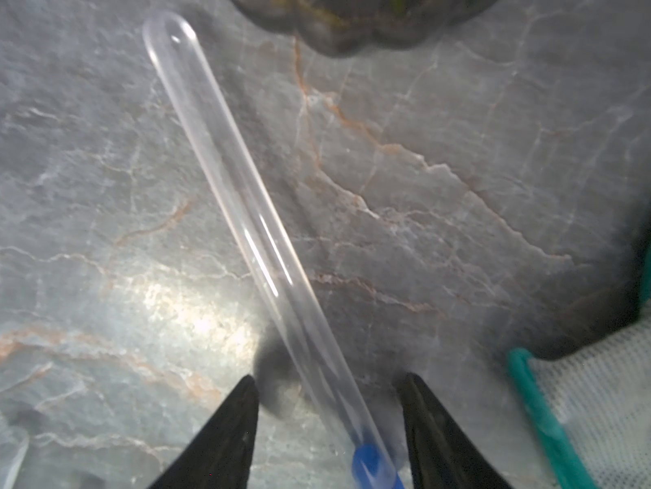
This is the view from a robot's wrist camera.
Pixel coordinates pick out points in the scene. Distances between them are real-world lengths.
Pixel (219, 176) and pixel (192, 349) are 2.3in apart.
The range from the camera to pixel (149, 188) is 3.6in.
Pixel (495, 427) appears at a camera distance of 3.9in.
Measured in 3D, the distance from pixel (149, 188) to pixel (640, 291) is 6.3in.
